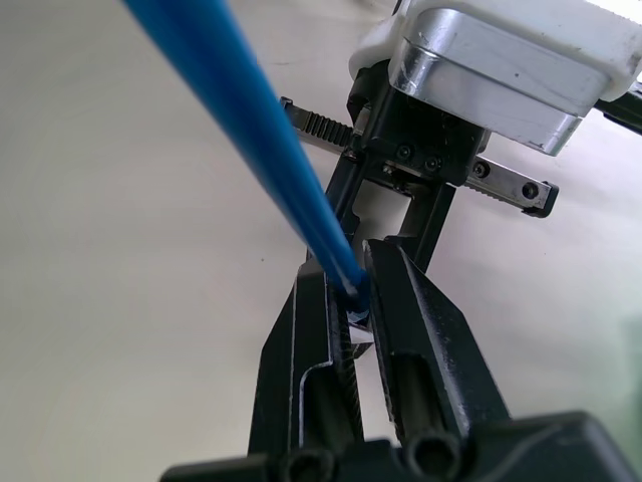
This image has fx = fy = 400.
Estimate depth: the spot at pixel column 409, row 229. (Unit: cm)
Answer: Roughly 14.4 cm.
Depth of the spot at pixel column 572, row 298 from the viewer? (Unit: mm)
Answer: It's roughly 196 mm from the lens.
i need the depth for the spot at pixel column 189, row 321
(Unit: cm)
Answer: The depth is 17.7 cm.
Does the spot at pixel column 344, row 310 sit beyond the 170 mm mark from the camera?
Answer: no
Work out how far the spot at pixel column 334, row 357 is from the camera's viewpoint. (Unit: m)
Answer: 0.065 m or so.
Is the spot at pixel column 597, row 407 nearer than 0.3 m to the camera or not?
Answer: yes
